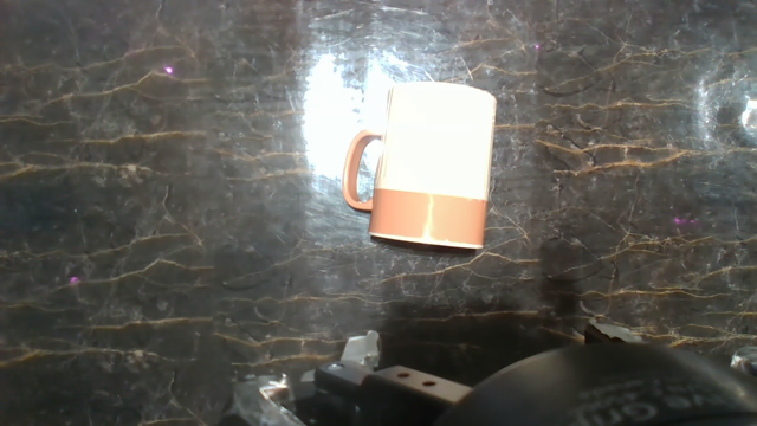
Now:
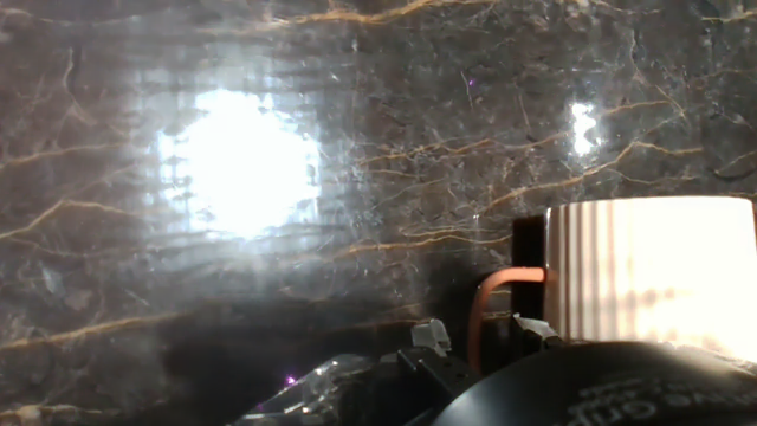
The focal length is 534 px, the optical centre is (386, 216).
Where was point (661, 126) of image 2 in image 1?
[504, 55]
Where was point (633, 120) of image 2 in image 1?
[482, 50]
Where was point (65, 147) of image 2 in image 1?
[155, 47]
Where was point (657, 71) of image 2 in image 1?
[506, 18]
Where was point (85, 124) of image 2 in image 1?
[164, 36]
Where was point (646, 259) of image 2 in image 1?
[407, 115]
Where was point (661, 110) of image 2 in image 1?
[506, 44]
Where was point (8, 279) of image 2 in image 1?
[126, 107]
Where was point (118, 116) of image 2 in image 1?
[179, 33]
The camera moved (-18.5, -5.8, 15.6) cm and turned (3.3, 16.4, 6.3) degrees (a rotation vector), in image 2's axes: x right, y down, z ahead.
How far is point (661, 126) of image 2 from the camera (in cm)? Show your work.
In image 1: (504, 55)
Lens distortion: small
With the camera's turn undone = (504, 55) rotated by (-3.3, -16.4, -6.3) degrees = (333, 87)
Disparity in x = 333 - 661 = -328 px
Pixels from centre = 333 - 386 = -53 px
Depth = (focal length × move right - pixels from centre × move ahead) / disparity = (534 × (-18.5) - (-53) × 15.6) / (-328) = (-9879 - (-826.8)) / (-328) = -9052.2 / (-328) = 27.6 cm
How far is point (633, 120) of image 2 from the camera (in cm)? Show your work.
In image 1: (482, 50)
Lens distortion: small
With the camera's turn undone = (482, 50) rotated by (-3.3, -16.4, -6.3) degrees = (311, 83)
Disparity in x = 311 - 633 = -322 px
Pixels from centre = 311 - 386 = -75 px
Depth = (focal length × move right - pixels from centre × move ahead) / disparity = (534 × (-18.5) - (-75) × 15.6) / (-322) = (-9879 - (-1170)) / (-322) = -8709 / (-322) = 27.0 cm
